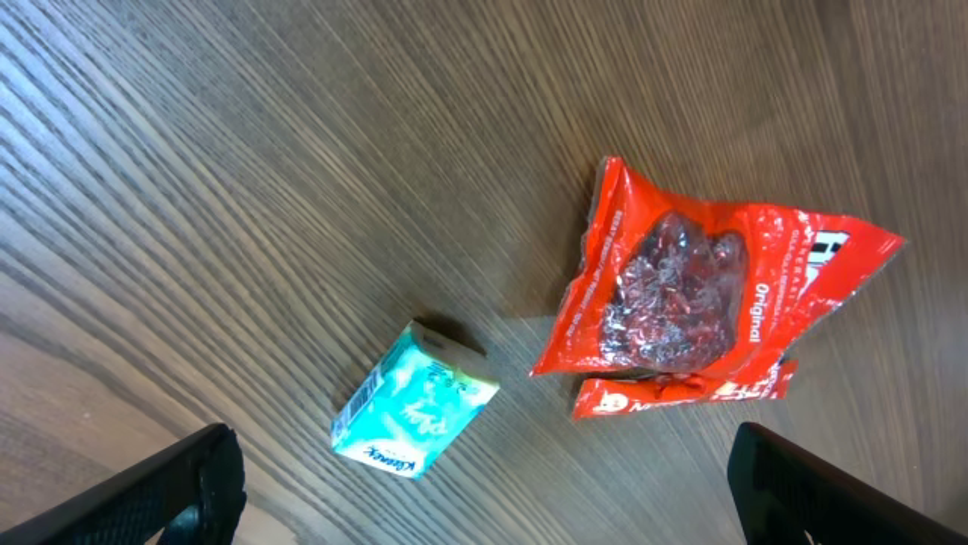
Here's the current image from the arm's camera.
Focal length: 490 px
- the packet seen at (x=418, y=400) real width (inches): 2
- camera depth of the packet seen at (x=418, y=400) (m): 0.23
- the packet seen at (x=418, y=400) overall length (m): 0.08
